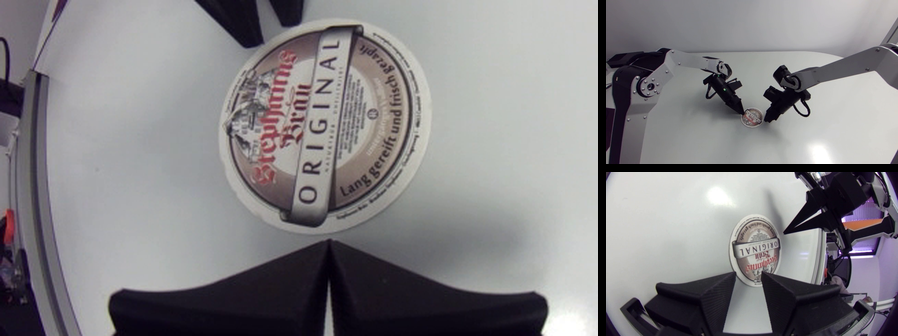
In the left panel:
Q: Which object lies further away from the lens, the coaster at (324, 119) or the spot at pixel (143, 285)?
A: The spot at pixel (143, 285)
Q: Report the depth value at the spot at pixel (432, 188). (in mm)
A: About 114 mm
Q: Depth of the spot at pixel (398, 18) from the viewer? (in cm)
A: About 13.2 cm
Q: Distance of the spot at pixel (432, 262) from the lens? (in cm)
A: About 10.9 cm
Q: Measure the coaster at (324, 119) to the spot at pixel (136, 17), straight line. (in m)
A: About 0.228 m
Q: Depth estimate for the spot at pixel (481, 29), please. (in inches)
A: About 4.5 in
